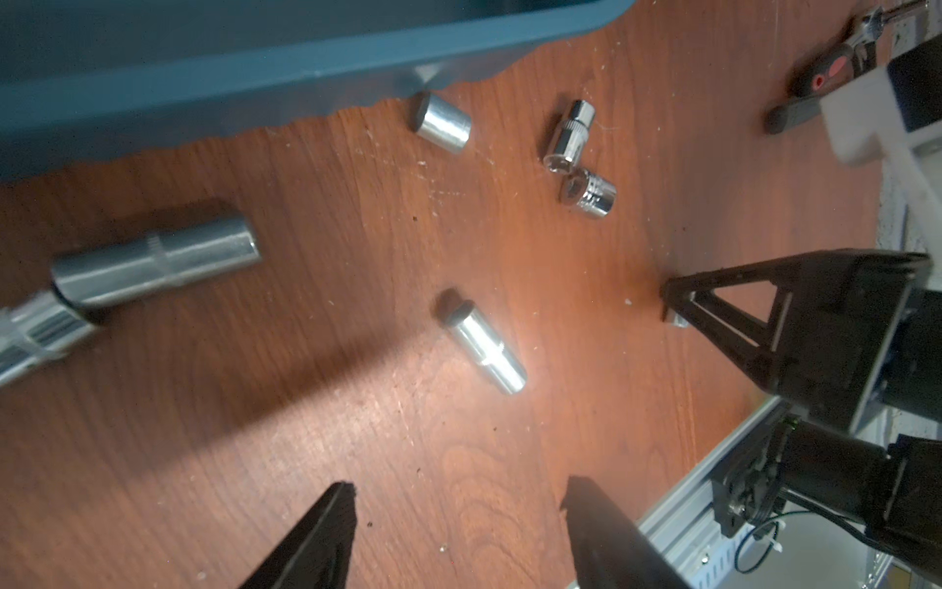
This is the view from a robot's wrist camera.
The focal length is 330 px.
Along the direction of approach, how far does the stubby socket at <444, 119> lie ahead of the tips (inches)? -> 3.4 inches
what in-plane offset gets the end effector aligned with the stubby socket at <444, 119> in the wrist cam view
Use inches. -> 0.3 inches left, 3.5 inches up
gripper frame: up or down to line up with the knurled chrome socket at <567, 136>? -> Up
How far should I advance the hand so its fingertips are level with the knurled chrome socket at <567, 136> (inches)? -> 4.5 inches
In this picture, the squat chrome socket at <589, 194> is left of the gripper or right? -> Right
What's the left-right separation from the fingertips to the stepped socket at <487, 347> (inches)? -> 0.4 inches right
